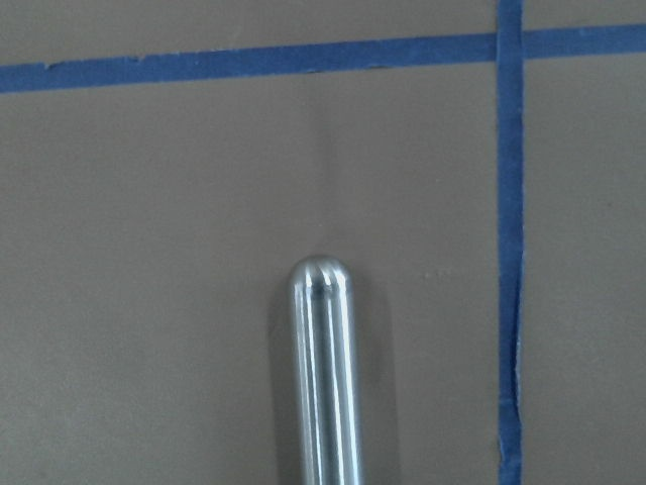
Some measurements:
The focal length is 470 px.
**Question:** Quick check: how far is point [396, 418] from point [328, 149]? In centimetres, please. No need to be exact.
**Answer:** 11 centimeters.

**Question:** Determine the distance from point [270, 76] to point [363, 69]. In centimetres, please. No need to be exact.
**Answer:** 3 centimeters.

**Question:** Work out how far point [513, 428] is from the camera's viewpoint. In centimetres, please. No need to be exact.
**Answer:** 19 centimeters.

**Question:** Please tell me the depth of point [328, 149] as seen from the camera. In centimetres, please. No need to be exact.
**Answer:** 17 centimeters.

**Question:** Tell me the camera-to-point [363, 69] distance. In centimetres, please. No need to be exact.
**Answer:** 17 centimeters.

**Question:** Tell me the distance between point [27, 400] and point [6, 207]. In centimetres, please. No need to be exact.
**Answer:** 8 centimeters.

